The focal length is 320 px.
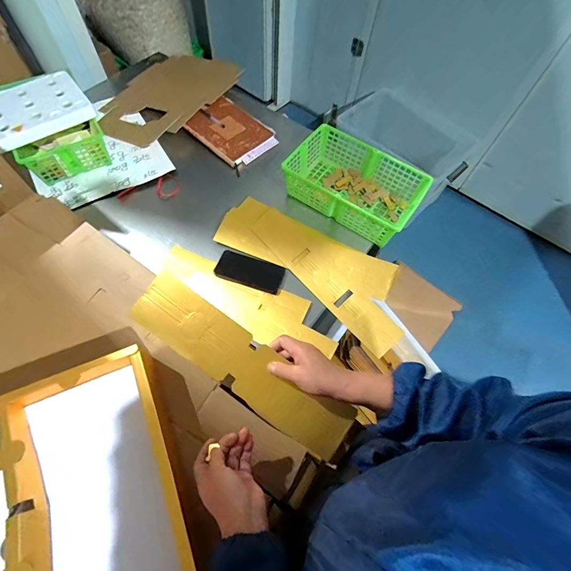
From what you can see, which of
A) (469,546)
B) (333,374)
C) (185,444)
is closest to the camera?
(469,546)

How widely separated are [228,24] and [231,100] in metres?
1.201

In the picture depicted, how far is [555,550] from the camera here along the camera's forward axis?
172mm

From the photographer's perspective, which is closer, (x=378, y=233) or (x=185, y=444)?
(x=185, y=444)

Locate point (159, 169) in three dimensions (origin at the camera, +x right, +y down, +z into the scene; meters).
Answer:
(-0.347, -0.321, 0.882)

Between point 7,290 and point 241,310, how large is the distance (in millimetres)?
461

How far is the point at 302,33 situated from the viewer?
5.476 feet

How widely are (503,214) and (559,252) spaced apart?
1.042 feet

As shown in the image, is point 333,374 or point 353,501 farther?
point 333,374

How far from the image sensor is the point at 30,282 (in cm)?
63.8

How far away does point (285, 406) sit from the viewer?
18.46 inches

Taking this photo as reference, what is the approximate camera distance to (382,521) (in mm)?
245

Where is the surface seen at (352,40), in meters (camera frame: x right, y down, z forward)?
(0.330, -1.206, 1.574)

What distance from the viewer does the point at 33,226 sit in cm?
68.3

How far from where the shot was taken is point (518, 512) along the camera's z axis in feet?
0.638

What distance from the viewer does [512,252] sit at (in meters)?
1.611

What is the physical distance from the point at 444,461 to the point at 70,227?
2.555ft

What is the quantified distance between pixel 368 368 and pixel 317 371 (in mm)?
708

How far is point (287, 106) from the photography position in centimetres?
200.7

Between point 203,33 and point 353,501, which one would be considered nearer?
point 353,501

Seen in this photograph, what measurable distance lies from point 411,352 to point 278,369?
2.834ft

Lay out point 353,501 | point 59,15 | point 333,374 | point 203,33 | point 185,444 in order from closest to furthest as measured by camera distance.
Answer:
point 353,501 → point 333,374 → point 185,444 → point 59,15 → point 203,33

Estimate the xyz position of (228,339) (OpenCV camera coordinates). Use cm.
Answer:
(-8.7, 8.2, 48.9)
